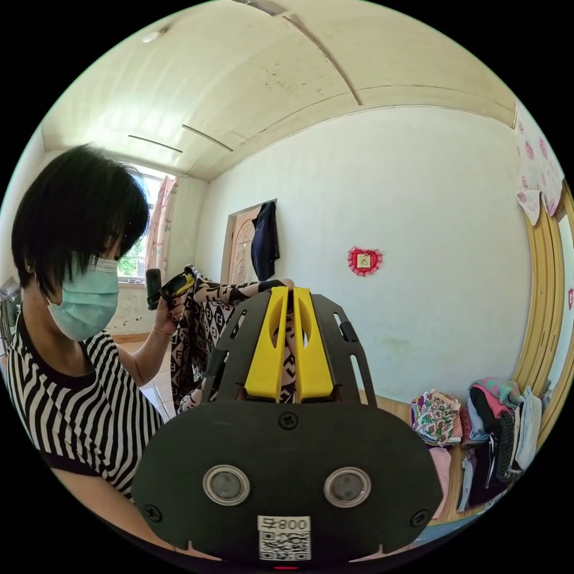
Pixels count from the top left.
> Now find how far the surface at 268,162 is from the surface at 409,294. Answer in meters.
Approximately 2.459 m.
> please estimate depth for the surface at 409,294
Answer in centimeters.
Roughly 111.5 cm from the viewpoint.
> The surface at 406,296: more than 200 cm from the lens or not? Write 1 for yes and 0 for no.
0
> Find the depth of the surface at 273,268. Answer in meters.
Depth: 1.929 m.
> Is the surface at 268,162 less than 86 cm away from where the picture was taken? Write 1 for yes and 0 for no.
0
